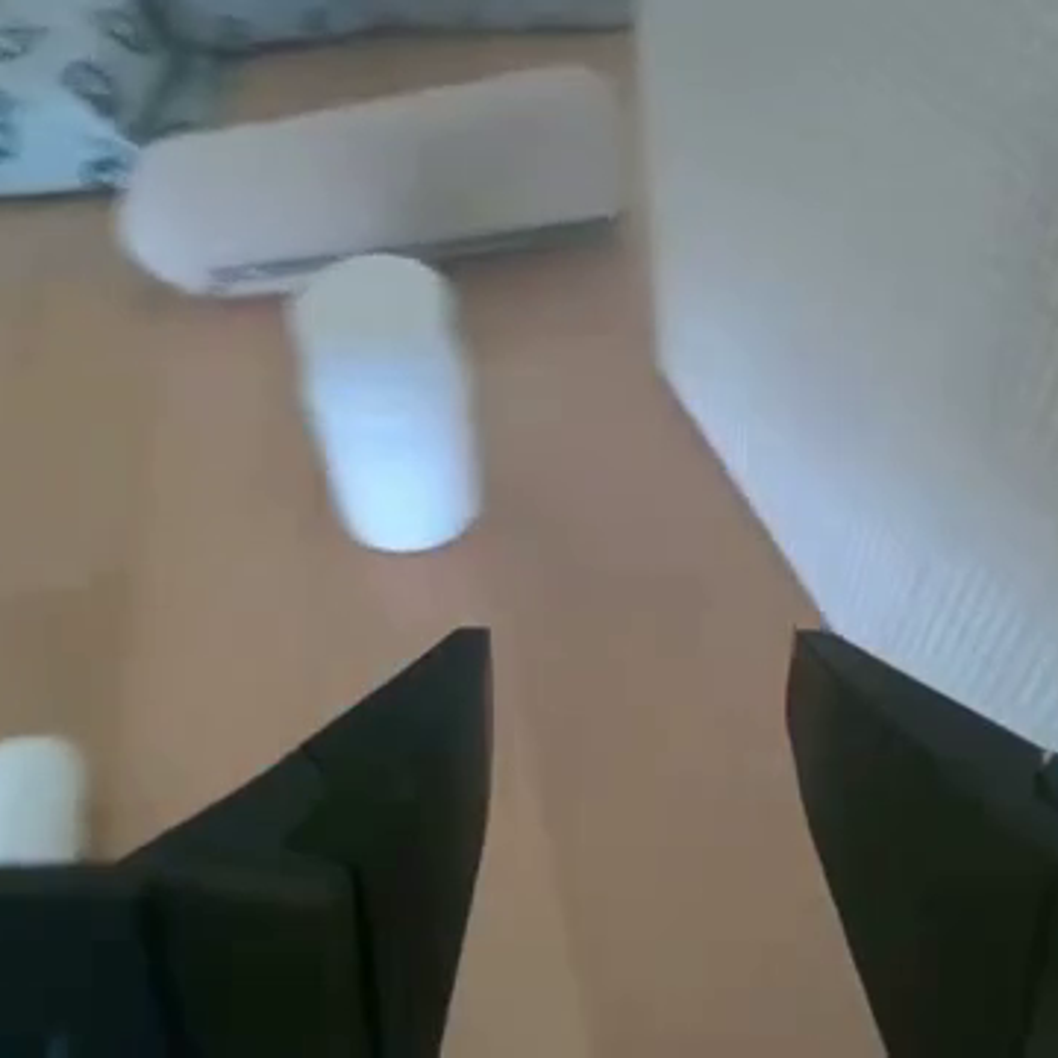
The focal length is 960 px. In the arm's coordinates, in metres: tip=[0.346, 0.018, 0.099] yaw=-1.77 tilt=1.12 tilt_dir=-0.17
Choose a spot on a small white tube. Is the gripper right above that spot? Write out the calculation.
Small white tube: pixel (16, 789)
Where the gripper would land: (643, 996)
Error right in the image ≈ -0.126 m
Error up in the image ≈ 0.034 m
Image right, in the arm's axes = (cos(yaw), sin(yaw)) = (cos(-1.77), sin(-1.77)) = (-0.198, -0.980)
Image up, in the arm's axes = (-sin(yaw), cos(yaw)) = (0.980, -0.198)
Move = error right × image right + error up × image up = -0.126 × (-0.198, -0.980) + 0.034 × (0.980, -0.198) = (0.058, 0.117) m
New position = tip + move = (0.346, 0.018) + (0.058, 0.117) = (0.404, 0.135) m
Length of the move = √(0.058² + 0.117²) = 0.131 m
Lined up (within 0.02 m)? 0.131 ≥ 0.02, so no
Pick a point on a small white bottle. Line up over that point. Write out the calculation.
Small white bottle: pixel (374, 310)
Where the gripper would land: (643, 996)
Error right in the image ≈ -0.054 m
Error up in the image ≈ 0.123 m
Image right, in the arm's axes = (cos(yaw), sin(yaw)) = (cos(-1.77), sin(-1.77)) = (-0.198, -0.980)
Image up, in the arm's axes = (-sin(yaw), cos(yaw)) = (0.980, -0.198)
Move = error right × image right + error up × image up = -0.054 × (-0.198, -0.980) + 0.123 × (0.980, -0.198) = (0.131, 0.029) m
New position = tip + move = (0.346, 0.018) + (0.131, 0.029) = (0.477, 0.047) m
Length of the move = √(0.131² + 0.029²) = 0.134 m
Lined up before the move (within 0.02 m)? 0.134 ≥ 0.02, so no
